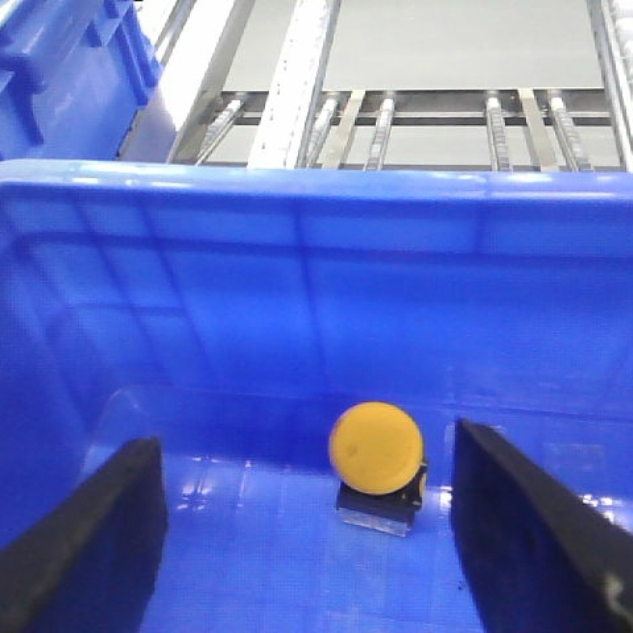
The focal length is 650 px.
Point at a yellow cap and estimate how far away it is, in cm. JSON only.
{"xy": [375, 447], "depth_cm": 26.6}
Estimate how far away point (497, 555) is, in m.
0.094
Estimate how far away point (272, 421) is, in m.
0.363
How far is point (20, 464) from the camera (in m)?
0.307
